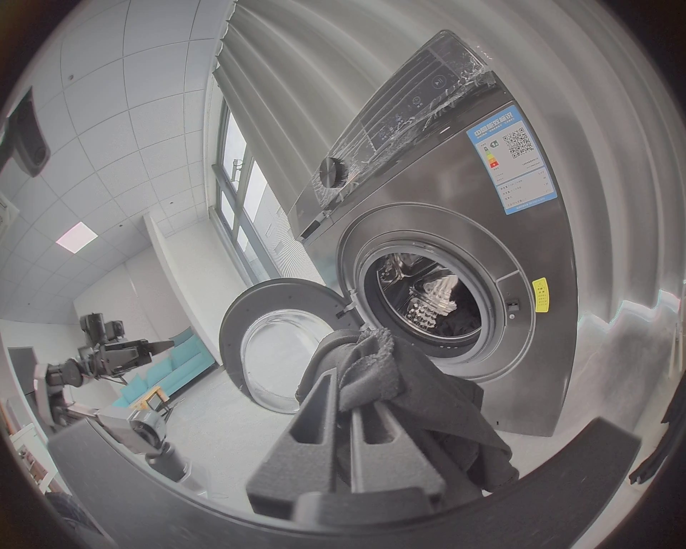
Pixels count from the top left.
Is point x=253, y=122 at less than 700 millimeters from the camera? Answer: no
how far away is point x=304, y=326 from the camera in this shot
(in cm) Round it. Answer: ~49 centimeters
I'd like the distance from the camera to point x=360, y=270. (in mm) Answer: ~436 millimeters
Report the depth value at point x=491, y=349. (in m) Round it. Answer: ~0.28 meters
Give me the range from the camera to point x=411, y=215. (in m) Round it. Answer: ~0.28 meters
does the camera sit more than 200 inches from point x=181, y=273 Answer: no
